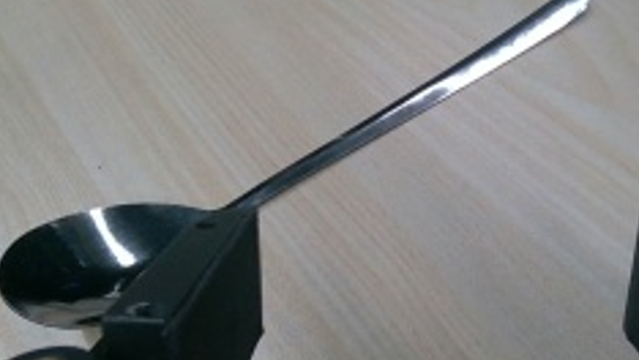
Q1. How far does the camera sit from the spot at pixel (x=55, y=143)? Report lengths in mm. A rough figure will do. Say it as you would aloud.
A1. One hundred eighty-nine millimetres

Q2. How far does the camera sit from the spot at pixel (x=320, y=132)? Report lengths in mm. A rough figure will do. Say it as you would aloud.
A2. One hundred seventy-seven millimetres

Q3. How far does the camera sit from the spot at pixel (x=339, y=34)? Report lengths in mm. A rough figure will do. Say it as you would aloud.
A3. One hundred ninety-six millimetres

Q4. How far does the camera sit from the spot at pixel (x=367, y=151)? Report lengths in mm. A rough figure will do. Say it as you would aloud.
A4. One hundred seventy-one millimetres

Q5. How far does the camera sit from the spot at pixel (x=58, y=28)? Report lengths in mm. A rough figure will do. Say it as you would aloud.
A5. Two hundred fifteen millimetres

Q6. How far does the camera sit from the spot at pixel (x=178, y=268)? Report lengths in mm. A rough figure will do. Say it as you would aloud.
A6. Seventy-nine millimetres

